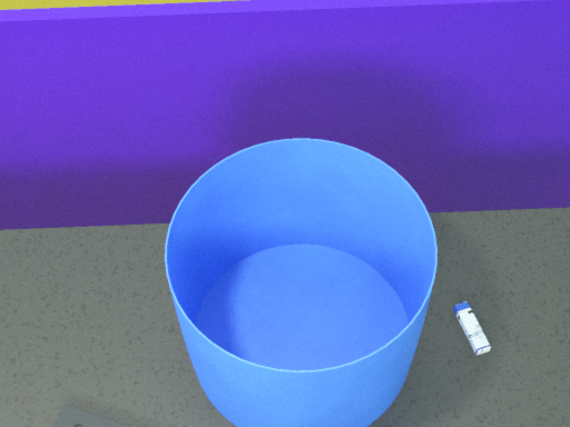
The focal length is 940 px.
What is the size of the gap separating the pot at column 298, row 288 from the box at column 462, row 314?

2.1 inches.

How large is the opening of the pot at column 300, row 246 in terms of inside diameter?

10.1 inches.

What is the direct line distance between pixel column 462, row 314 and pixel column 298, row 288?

7.5 inches.

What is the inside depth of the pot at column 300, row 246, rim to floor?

7.9 inches.

